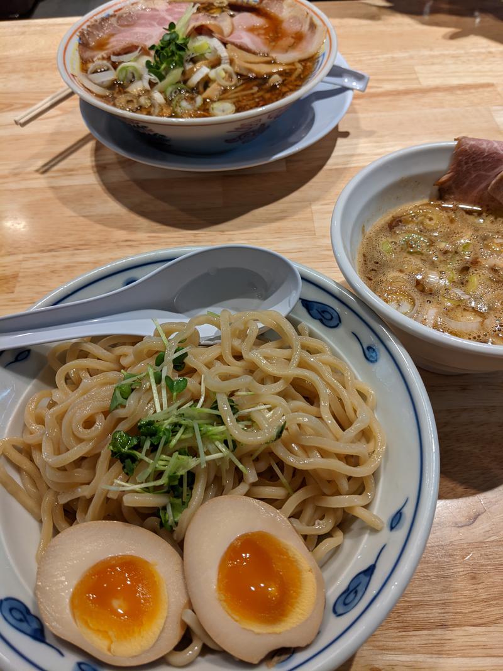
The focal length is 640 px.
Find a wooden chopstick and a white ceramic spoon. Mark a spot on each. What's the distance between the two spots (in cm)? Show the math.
Wooden chopstick: at (43, 107), depth ≈ 48.0 cm
White ceramic spoon: at (348, 78), depth ≈ 46.3 cm
Offset across the image ≈ 22.5 cm
Depth offset = 48.0 − 46.3 = 1.7 cm
Distance = √(offset across the image² + depth offset²) = √(22.5² + 1.7²) = 22.6 cm
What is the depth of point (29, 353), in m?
0.317
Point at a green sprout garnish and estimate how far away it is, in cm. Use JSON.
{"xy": [168, 53], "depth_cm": 44.7}
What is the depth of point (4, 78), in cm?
51.6
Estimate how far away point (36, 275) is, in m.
0.397
